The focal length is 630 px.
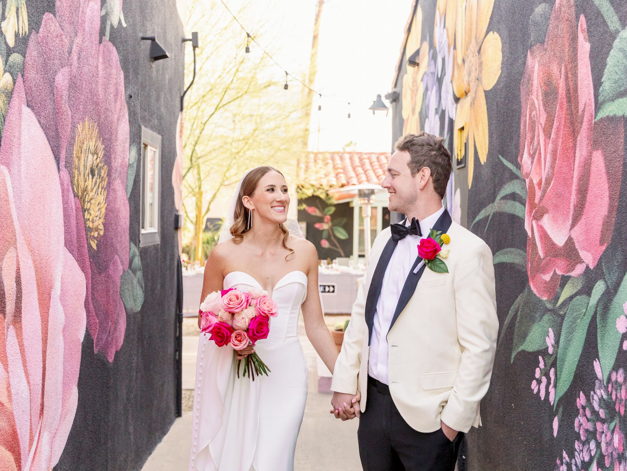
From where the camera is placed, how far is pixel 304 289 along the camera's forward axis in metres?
3.52

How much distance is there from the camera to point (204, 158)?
15.2m

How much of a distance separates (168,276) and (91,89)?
2.77m

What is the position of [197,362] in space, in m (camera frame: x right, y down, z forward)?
(-0.63, 0.70, 3.48)

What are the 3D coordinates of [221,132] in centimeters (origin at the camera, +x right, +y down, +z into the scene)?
(-223, -248, 1530)

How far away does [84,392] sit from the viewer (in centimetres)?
331

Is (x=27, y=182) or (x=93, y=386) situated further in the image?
(x=93, y=386)

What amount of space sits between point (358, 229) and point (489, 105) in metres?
13.6

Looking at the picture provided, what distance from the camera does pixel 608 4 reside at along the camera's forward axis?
1.97 m

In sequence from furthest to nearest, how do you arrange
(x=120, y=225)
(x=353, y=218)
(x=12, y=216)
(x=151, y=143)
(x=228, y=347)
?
1. (x=353, y=218)
2. (x=151, y=143)
3. (x=120, y=225)
4. (x=228, y=347)
5. (x=12, y=216)

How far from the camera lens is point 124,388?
4209mm

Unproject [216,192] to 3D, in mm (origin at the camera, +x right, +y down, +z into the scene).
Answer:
(-2328, -1021, 15190)

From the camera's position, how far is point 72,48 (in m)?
3.16

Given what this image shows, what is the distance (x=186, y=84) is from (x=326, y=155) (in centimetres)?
743

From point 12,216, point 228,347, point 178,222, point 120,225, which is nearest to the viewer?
point 12,216

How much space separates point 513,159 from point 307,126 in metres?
13.6

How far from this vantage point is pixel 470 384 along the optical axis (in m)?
2.31

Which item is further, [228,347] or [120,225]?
[120,225]

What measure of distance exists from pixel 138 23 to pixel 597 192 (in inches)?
144

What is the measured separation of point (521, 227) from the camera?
304cm

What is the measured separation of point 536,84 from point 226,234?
6.37 ft

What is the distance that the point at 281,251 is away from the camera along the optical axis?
3.57 m

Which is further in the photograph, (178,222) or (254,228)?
(178,222)
